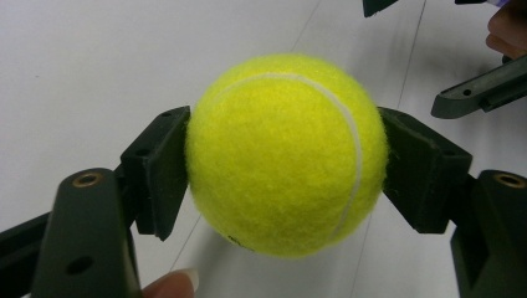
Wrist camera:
Prompt: how wide would u say the tennis ball is
Use millimetres. Digits only.
Response: 65

